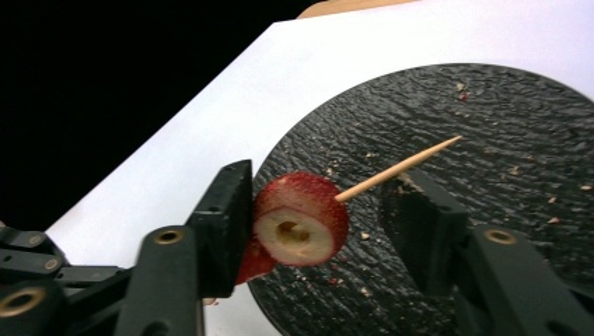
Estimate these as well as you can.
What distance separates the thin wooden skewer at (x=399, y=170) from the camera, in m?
0.093
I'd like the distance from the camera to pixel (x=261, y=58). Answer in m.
0.495
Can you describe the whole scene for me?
Black gripper jaws reach in from the bottom of the view, with a piece of red-skinned fruit and a pointed wooden stick between them. Behind them is a round, textured black plate dotted with crumbs, resting on a white surface. The upper left of the view is completely dark.
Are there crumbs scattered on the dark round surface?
Yes, small crumbs are scattered on it.
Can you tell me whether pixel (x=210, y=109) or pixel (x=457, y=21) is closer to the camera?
pixel (x=457, y=21)
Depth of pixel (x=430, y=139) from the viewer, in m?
0.199
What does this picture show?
A black gripper is at a piece of red-skinned fruit with a wooden stick poking out of it, in front of a crumb-strewn round black plate on a white surface.
